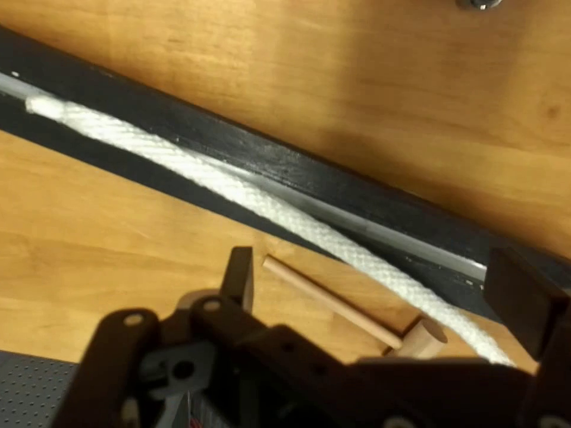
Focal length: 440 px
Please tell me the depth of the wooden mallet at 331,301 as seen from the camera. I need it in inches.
15.9 inches.
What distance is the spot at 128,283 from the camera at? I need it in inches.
Approximately 16.7 inches.
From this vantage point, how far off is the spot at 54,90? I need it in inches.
It's about 11.6 inches away.
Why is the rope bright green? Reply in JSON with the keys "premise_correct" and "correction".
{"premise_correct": false, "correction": "The rope is white, not bright green."}
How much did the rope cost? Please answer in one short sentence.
The photo can't tell me what the rope cost.
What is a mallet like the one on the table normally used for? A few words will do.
Striking or tapping things
